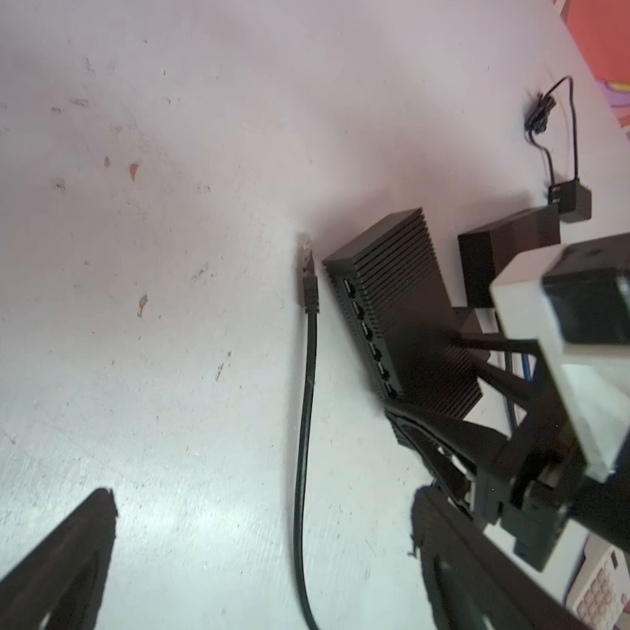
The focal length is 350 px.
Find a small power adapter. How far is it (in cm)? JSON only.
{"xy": [569, 195], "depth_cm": 40.0}
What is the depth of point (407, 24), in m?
0.284
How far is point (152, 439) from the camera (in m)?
0.186
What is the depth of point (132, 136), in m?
0.178
